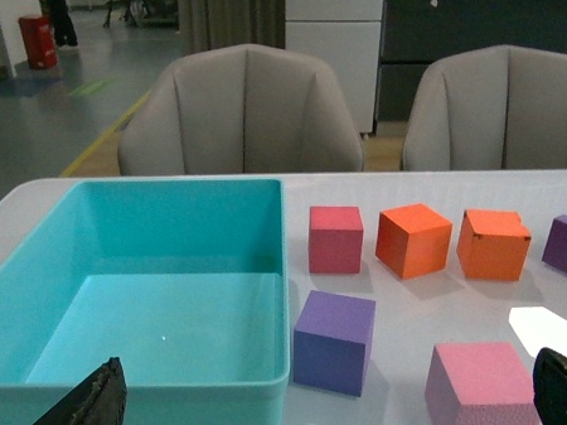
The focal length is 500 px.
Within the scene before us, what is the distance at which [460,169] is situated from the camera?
1037 millimetres

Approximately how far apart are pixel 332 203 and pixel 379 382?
0.360 meters

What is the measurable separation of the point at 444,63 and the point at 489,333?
69.4 centimetres

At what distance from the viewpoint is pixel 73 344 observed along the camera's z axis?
0.466 meters

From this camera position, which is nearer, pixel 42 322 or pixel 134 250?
pixel 42 322

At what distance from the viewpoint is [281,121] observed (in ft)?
3.360

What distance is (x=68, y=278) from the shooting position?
0.518 metres

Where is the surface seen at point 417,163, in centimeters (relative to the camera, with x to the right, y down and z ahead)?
(25.3, -9.2, 96.7)

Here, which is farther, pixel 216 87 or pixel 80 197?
pixel 216 87

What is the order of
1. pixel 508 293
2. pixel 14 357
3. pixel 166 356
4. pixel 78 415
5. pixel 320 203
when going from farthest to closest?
pixel 320 203 > pixel 508 293 > pixel 166 356 > pixel 14 357 > pixel 78 415

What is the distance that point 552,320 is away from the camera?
0.507 metres

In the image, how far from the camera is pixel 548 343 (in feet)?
1.562

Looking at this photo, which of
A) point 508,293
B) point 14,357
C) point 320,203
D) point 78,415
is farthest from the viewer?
point 320,203

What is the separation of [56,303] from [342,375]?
0.289 meters

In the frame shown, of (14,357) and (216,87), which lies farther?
(216,87)

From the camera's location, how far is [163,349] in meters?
0.462

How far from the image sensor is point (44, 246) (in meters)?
0.471

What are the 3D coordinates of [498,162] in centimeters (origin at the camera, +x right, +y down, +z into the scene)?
(44.0, -10.2, 105.0)

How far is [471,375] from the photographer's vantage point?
350 millimetres

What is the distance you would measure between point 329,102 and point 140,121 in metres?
0.370

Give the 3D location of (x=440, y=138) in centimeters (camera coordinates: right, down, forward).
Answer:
(30.5, -14.3, 99.9)

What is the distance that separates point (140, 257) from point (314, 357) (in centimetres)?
28.6

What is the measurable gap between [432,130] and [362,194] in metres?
0.293
